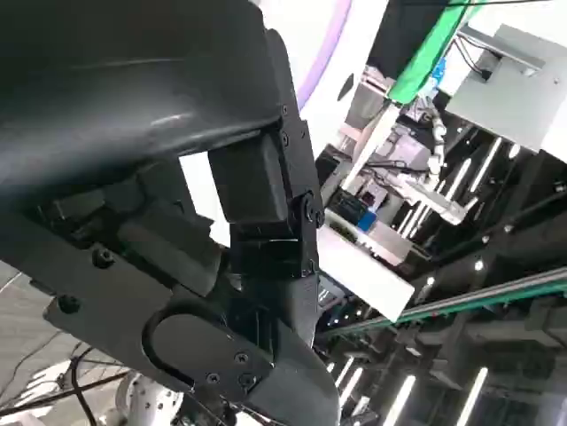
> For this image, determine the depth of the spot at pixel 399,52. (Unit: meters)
0.887m
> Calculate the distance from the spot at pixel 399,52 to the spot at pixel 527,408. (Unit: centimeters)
342.0cm
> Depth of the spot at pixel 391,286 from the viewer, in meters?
3.435m
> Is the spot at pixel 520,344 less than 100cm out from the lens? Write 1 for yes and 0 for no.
0
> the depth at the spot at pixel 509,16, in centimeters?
176.3cm
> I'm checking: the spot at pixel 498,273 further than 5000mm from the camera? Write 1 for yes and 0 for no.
0
